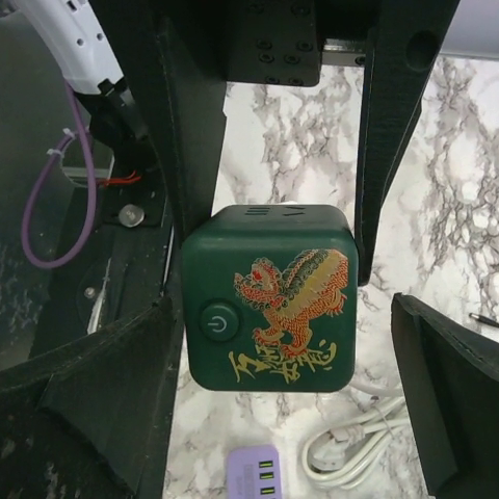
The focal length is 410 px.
Lateral avoidance of the purple power strip near (254, 477): which direction should the gripper move?
Right
Considering only the image's vertical axis, to reach the dark green cube socket near (270, 270), which way does the purple power strip near (254, 477) need to move?
Up
Which way does the purple power strip near (254, 477) need to move relative to the camera to reach the dark green cube socket near (270, 270), farther or closer?
Closer
